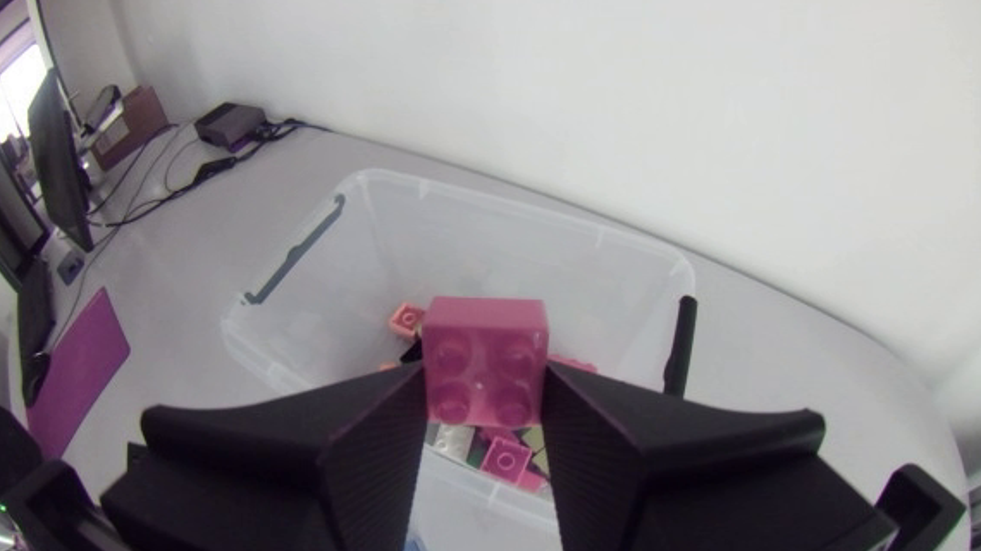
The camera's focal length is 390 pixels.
The range from the camera to the held magenta brick at (x=489, y=348) is 9.4 cm.
The held magenta brick at (x=489, y=348) is approximately 3.1 cm in width.
